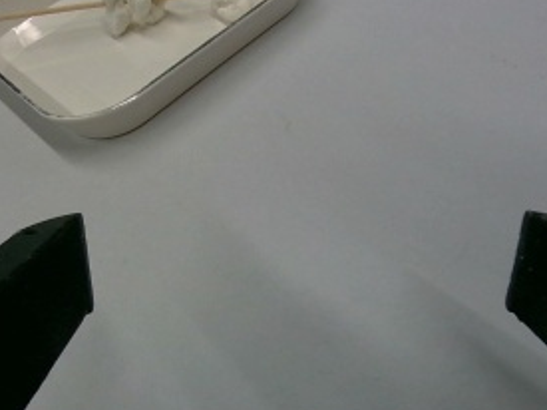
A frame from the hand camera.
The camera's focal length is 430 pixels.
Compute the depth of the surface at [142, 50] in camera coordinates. 21.0 cm
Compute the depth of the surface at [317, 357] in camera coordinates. 11.5 cm
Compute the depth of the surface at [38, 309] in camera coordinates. 7.0 cm
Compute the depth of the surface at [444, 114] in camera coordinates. 16.0 cm
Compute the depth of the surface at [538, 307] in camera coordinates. 8.5 cm
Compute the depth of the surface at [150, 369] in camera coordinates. 11.9 cm
